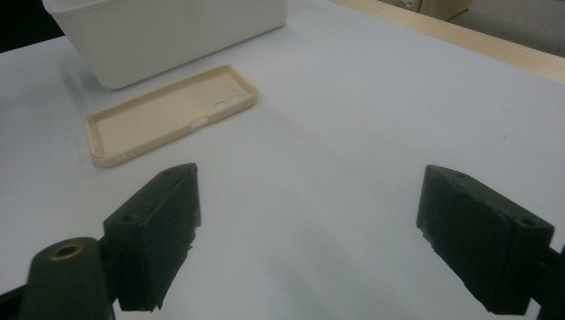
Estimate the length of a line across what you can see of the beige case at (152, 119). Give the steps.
Actual size: about 16.6 cm
Edges: (89, 145), (250, 81)
Size in pixels = sqrt((250 - 89)^2 + (145 - 81)^2) = 173 px
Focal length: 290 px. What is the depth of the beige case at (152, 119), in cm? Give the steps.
Distance from the camera = focal length * actual size / size in pixels = 290 * 16.6 / 173 = 27.8 cm
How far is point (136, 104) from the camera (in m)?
0.31
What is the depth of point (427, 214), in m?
0.09
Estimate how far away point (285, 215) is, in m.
0.21
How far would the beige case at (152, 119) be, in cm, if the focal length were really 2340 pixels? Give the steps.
Distance from the camera = focal length * actual size / size in pixels = 2340 * 16.6 / 173 = 224.5 cm
